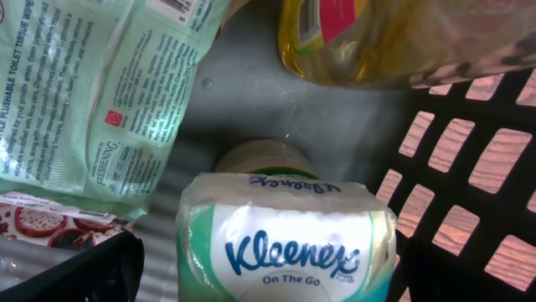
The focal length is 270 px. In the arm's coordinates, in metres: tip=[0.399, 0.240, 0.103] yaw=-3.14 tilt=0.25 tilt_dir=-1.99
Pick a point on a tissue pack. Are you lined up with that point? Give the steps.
Tissue pack: pixel (285, 243)
Where the gripper would land: (254, 175)
Offset right in the picture ≈ 0.001 m
Offset up in the picture ≈ 0.021 m (as if seen from straight overhead; perspective puts the point's pixel below the landing spot)
Picture right, in the arm's axes = (cos(yaw), sin(yaw)) = (cos(-3.14), sin(-3.14)) = (-1.000, -0.002)
Picture up, in the arm's axes = (-sin(yaw), cos(yaw)) = (0.002, -1.000)
Move = offset right · picture right + offset up · picture up = 0.001 · (-1.000, -0.002) + 0.021 · (0.002, -1.000) = (-0.001, -0.021) m
Goal = tip + move = (0.399, 0.240) + (-0.001, -0.021) = (0.398, 0.219) m
Length of the move = √((-0.001)² + (-0.021)²) = 0.021 m
Lined up (within 0.02 m)? 0.021 ≥ 0.02, so no
